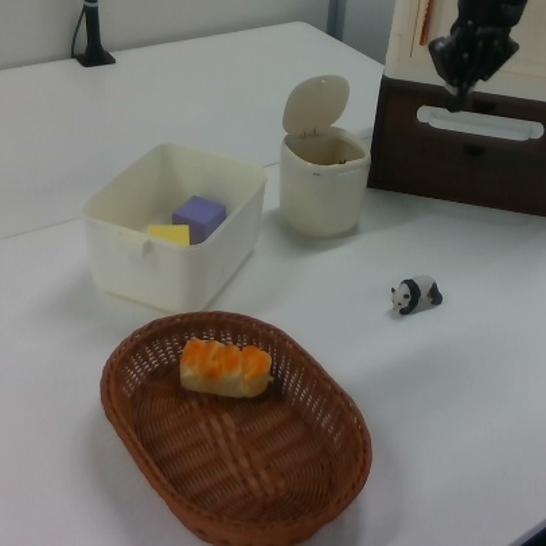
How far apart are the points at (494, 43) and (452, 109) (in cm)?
9.8
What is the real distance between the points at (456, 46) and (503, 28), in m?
0.057
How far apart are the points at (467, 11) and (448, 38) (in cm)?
3.7
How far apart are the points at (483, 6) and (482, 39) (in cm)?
5.6
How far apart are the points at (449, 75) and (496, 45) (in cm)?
6.5
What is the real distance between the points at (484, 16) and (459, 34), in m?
0.036
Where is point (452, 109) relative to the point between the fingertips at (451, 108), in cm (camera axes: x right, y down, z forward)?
0.0, 0.3, -1.3
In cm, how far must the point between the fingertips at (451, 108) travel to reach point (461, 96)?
2.5
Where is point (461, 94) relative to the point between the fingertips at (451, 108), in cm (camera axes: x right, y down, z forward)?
1.0, -1.3, -2.3
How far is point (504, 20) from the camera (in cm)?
91.6
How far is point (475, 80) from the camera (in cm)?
99.6
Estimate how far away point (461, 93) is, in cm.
100.2
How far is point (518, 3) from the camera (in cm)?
90.8
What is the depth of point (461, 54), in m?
0.958
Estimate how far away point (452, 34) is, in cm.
94.3
